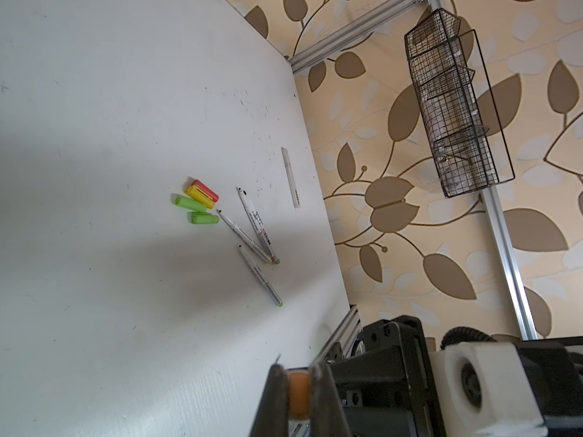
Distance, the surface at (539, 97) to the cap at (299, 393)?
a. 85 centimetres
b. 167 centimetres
a.
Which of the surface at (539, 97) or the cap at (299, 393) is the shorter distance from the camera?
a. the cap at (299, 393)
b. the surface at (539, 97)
a.
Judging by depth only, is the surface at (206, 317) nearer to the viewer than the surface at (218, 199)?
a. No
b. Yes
b.
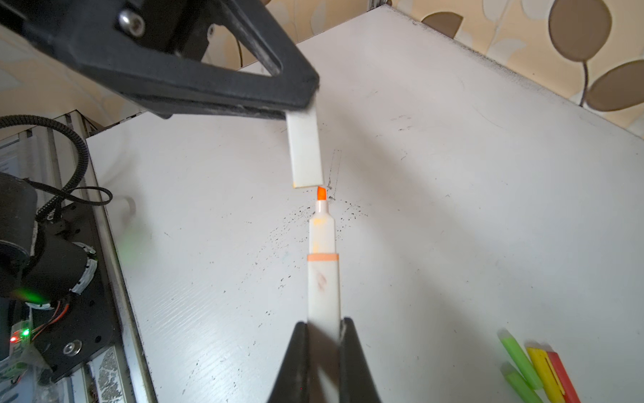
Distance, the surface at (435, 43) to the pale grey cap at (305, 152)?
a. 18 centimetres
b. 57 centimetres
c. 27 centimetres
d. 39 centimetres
b.
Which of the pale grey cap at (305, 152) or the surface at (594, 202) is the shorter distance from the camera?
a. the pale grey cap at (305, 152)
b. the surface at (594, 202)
a.
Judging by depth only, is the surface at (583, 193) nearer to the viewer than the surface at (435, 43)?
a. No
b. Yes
b.
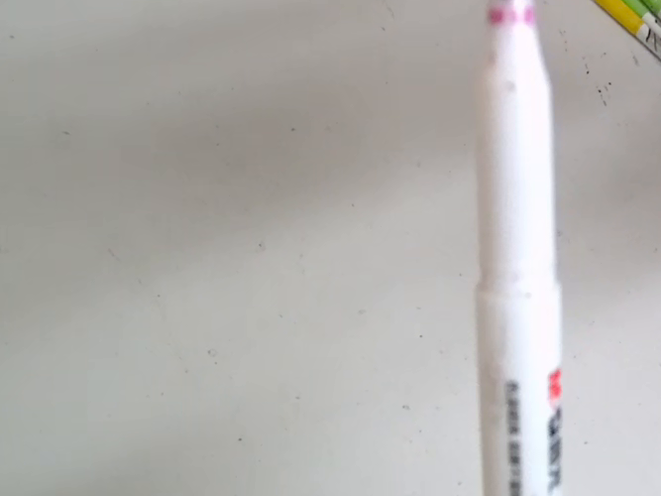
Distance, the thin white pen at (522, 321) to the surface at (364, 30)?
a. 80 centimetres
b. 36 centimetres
b.
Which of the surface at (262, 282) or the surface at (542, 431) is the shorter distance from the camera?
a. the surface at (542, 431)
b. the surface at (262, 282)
a.
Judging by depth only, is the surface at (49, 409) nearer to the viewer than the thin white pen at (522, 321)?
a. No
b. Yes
a.
